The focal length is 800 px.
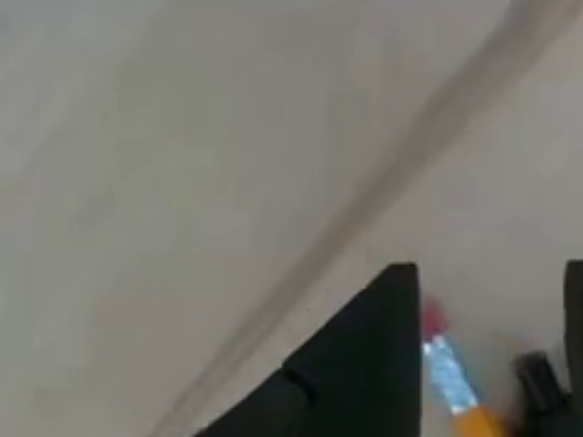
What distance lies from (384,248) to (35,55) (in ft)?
0.228

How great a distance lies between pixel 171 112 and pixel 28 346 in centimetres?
4.8

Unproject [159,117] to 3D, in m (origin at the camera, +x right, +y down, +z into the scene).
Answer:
(-0.023, -0.018, 0.144)

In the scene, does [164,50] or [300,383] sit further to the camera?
[164,50]

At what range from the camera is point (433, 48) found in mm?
140

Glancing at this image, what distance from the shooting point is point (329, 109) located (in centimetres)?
14.2

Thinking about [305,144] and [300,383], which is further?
[305,144]

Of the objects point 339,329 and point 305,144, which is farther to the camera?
point 305,144

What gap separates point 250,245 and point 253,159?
0.015 meters

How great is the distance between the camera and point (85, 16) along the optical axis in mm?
144

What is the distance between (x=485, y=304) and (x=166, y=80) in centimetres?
6.9

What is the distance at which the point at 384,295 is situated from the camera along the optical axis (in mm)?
95

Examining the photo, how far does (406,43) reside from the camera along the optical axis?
0.140m

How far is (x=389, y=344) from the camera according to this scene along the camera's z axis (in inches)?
3.17

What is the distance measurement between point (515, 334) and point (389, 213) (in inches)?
1.25

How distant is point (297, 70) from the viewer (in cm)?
14.2

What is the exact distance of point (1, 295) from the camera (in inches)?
5.85

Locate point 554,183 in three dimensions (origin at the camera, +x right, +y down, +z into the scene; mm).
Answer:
(48, -6, 140)

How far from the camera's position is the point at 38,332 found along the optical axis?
0.149 m

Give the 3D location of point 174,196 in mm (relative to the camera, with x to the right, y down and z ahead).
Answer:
(-20, -4, 145)

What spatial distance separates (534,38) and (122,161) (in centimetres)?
7.6
